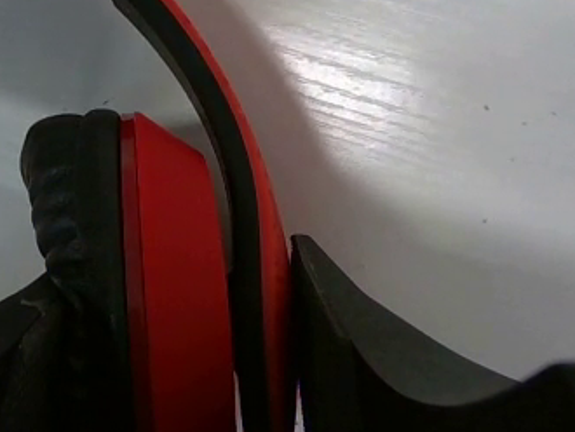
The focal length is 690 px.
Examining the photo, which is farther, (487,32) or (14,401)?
(487,32)

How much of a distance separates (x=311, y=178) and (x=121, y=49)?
0.196 feet

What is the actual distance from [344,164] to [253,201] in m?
0.035

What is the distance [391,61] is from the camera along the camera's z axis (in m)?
0.158

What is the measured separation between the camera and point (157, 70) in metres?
0.171

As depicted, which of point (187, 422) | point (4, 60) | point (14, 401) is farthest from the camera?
point (4, 60)

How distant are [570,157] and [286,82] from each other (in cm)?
6.5

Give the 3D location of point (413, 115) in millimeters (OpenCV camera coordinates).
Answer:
(29, -23, 159)

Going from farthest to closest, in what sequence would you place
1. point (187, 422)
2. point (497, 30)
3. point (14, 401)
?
point (497, 30) → point (187, 422) → point (14, 401)

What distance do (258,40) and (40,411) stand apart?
0.107 metres

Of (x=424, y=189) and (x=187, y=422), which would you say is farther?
(x=424, y=189)

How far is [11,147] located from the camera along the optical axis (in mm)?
184

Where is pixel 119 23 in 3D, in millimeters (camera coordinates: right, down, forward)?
(-44, -50, 172)

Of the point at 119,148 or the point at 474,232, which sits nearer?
the point at 119,148

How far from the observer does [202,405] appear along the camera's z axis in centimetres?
11.6

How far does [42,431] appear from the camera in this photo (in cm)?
8.4

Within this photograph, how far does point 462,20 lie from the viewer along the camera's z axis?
0.153 meters

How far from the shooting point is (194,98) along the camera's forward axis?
5.59 inches

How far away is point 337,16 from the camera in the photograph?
15.9cm

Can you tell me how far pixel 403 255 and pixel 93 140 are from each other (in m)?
0.079

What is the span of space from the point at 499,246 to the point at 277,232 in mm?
53

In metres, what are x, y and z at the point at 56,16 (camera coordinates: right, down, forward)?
(-0.062, -0.054, 0.176)

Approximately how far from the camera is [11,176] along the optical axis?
18.6 cm
